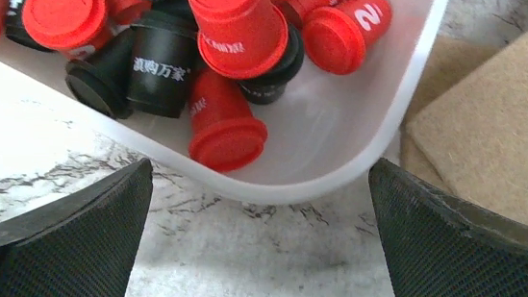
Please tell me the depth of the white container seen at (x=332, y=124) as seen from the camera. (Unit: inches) 7.7
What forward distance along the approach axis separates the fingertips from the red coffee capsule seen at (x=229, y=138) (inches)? 0.7
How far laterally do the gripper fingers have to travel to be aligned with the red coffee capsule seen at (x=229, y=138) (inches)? left by 0.4
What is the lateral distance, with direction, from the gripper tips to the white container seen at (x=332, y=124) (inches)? right by 1.6
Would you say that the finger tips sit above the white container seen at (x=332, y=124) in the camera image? no
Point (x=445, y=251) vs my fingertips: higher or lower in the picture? lower
